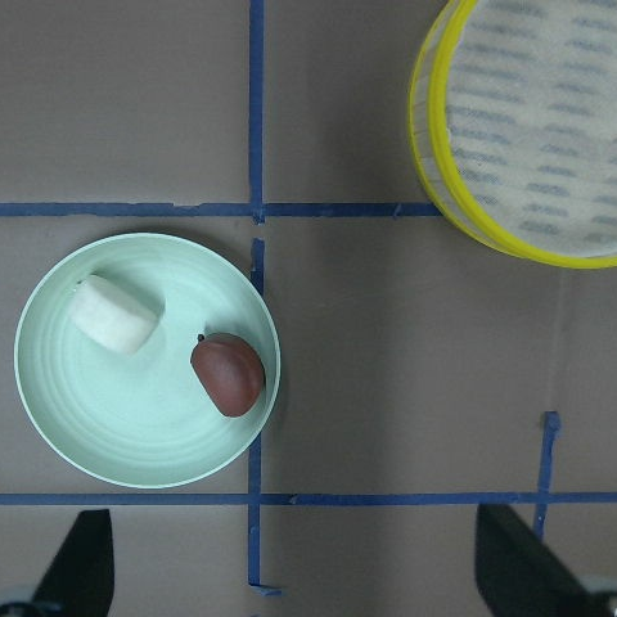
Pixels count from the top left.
Does the white bun @ (118,315) have a width larger than 8 centimeters? (yes/no)
No
Does the brown bun @ (229,373) have a width larger than 10 centimeters? (yes/no)
No
How long is the white bun @ (118,315), as best you can tell?
About 6.3 centimeters
How far apart are the brown bun @ (229,373) and the white bun @ (118,315) in real space, point to point?
About 9.0 centimeters
